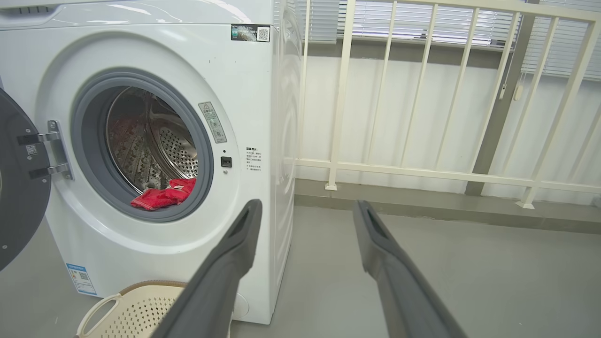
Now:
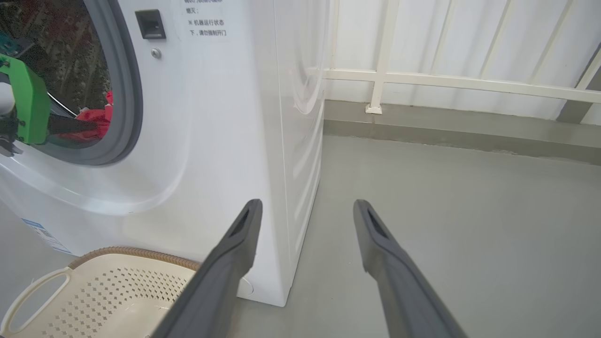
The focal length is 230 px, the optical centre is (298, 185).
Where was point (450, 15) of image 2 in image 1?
[376, 129]
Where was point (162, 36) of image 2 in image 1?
[230, 166]
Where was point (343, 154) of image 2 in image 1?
[309, 220]
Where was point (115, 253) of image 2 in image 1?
[153, 285]
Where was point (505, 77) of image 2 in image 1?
[419, 166]
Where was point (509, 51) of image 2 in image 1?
[418, 150]
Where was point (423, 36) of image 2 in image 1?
[361, 140]
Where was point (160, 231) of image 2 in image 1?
[194, 264]
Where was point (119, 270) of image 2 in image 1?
[149, 300]
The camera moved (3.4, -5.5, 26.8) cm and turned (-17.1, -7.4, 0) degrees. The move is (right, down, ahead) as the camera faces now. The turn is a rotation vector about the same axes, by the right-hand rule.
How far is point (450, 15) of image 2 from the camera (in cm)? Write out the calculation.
Same point in image 1: (376, 129)
Lens distortion: too large to triangulate
Estimated depth ≈ 82.3 cm
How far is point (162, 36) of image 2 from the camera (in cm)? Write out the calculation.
Same point in image 1: (230, 166)
Lens distortion: small
With the camera's turn undone = (230, 166) rotated by (17.1, 7.4, 0) degrees = (258, 95)
Disparity in x = 258 − 162 = 96 px
Pixels from centre = 258 − 298 = -40 px
Depth = (focal length × move right − pixels from centre × move ahead) / disparity = (230 × 3.4 − (-40) × 26.8) / 96 = (782 − (-1072)) / 96 = 1854 / 96 = 19.3 cm
